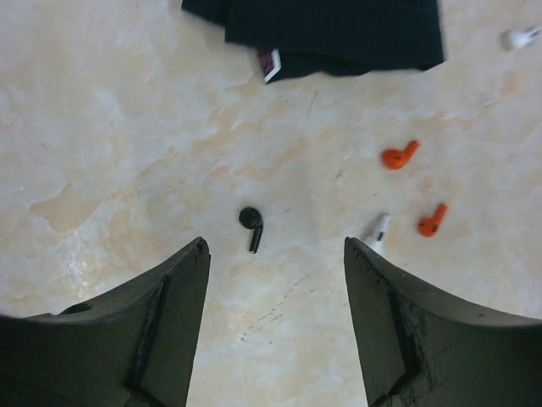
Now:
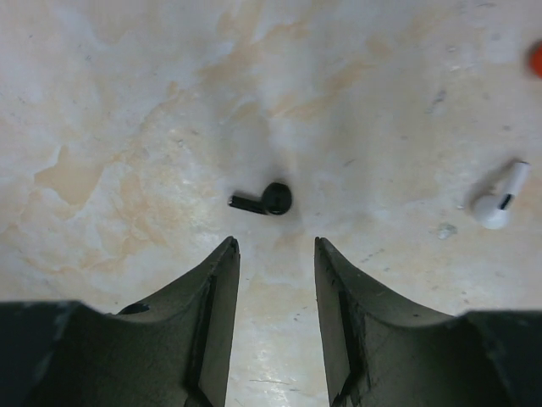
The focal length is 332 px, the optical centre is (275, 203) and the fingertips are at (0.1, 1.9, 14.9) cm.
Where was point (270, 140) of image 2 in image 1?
[235, 191]
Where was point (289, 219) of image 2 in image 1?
[243, 250]
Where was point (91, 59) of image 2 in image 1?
[114, 124]
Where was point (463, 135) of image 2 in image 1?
[353, 197]
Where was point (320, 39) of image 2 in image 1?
[271, 133]
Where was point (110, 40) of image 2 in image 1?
[132, 114]
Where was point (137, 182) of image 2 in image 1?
[127, 216]
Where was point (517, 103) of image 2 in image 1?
[379, 180]
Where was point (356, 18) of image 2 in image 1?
[292, 125]
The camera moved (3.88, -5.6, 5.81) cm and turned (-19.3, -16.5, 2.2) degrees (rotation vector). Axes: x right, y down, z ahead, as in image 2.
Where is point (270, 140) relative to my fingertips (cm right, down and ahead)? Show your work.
Same point in image 1: (235, 191)
Lens distortion: small
Corrected for the turn = (235, 191) rotated by (19.3, 16.5, -2.2) degrees = (330, 72)
Parallax in y = 72 - 140 = -68 px
Pixels from centre = 72 - 203 = -131 px
Depth = (focal length * move down - pixels from centre * move ahead) / parallax = (332 * (-5.6) - (-131) * 5.81) / (-68) = (-1859.2 - (-761.11)) / (-68) = -1098.09 / (-68) = 16.1 cm
Right of the camera = (x - centre x) * depth / focal length = (270 - 275) * 16.1 / 332 = -0.2 cm
Down from the camera = (y - centre y) * depth / focal length = (140 - 203) * 16.1 / 332 = -3.1 cm
Offset = (right, down, depth) - fingertips = (-0.2, -3.1, 16.1) - (0.1, 1.9, 14.9) = (-0.3, -5.0, 1.2) cm
Would the fingertips close on that exact spot? no
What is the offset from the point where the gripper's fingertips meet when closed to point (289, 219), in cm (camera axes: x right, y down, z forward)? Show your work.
Same point in image 1: (243, 250)
Lens distortion: small
Corrected for the turn = (243, 250) rotated by (19.3, 16.5, -2.2) degrees = (340, 135)
Parallax in y = 135 - 219 = -84 px
Pixels from centre = 135 - 203 = -68 px
Depth = (focal length * move down - pixels from centre * move ahead) / parallax = (332 * (-5.6) - (-68) * 5.81) / (-84) = (-1859.2 - (-395.08)) / (-84) = -1464.12 / (-84) = 17.4 cm
Right of the camera = (x - centre x) * depth / focal length = (289 - 275) * 17.4 / 332 = 0.7 cm
Down from the camera = (y - centre y) * depth / focal length = (219 - 203) * 17.4 / 332 = 0.8 cm
Offset = (right, down, depth) - fingertips = (0.7, 0.8, 17.4) - (0.1, 1.9, 14.9) = (0.6, -1.1, 2.5) cm
Would the fingertips close on that exact spot? no
